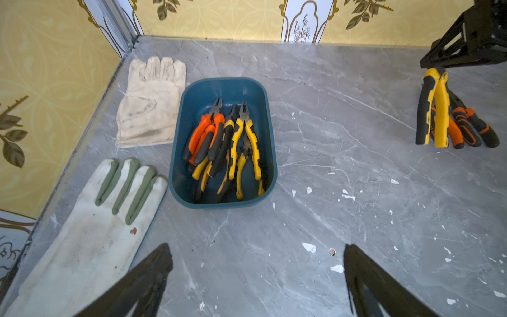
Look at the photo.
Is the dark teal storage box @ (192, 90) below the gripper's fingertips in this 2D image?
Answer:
no
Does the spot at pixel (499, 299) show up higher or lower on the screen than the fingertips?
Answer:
lower
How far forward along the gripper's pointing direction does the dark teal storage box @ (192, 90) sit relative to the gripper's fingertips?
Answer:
12.2 inches
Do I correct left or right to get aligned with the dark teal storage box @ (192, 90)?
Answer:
left
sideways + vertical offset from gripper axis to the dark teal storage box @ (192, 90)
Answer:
left: 4.9 inches and up: 1.3 inches
